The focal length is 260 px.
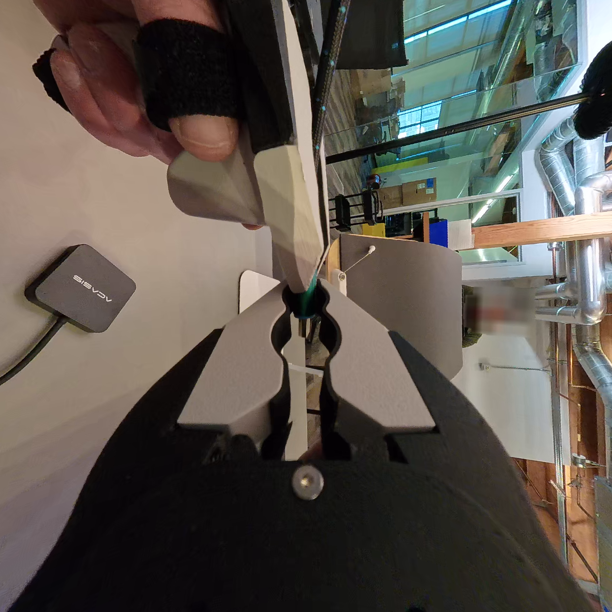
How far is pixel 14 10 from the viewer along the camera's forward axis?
7.70 inches

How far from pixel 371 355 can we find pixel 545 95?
4472 millimetres

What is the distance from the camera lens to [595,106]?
1317 mm

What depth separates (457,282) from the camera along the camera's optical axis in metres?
0.61

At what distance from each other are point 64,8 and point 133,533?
17.0 cm

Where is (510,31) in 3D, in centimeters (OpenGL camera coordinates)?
(335.7, 450.1, -420.9)

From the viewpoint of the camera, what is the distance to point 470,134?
15.476 feet

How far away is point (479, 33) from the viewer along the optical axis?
457.4 centimetres

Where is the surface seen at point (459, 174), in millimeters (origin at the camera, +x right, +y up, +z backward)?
(2914, 2497, -4876)

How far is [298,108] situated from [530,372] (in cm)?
515.8

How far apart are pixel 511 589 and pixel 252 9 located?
0.13 m

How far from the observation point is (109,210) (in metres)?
0.25

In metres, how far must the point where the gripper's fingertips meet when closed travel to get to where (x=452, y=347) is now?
0.56

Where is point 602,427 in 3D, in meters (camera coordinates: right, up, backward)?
(3.346, -1.374, -2.893)

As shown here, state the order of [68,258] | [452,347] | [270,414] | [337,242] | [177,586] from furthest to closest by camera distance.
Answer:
[452,347] → [337,242] → [68,258] → [270,414] → [177,586]

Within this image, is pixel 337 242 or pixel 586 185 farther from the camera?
pixel 586 185

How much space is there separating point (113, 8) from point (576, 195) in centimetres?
359.1

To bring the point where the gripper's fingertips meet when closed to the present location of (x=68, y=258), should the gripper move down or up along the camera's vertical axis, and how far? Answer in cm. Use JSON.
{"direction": "up", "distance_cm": 2.4}

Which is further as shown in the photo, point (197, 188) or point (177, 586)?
point (197, 188)

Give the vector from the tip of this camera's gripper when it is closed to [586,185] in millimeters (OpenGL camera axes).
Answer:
(2536, 1071, -2170)

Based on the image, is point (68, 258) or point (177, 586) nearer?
point (177, 586)

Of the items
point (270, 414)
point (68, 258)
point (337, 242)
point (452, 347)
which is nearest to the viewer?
point (270, 414)

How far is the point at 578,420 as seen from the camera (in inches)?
127.09

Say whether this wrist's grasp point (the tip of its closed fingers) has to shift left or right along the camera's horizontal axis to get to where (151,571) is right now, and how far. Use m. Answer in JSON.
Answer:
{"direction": "left", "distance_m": 0.024}

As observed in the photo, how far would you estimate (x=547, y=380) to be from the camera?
12.357 ft

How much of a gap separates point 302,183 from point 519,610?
10.3 cm

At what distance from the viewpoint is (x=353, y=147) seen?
4666 millimetres
